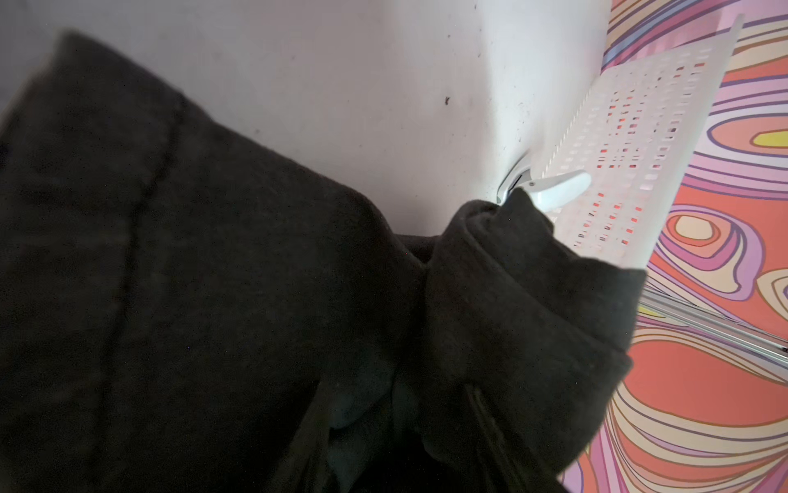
[request] For alignment with the pants at (214, 277), is a left correction of the hand required? Return a boolean.
[reply] true
[request] distance left right from fingers to the small white clip at (554, 190)? (Unit: mm) A rough figure will do.
[reply] right 124 millimeters
[request] would 300 millimeters of forward travel leave the gripper short of the small white clip at (554, 190)
Return a boolean.
[reply] false
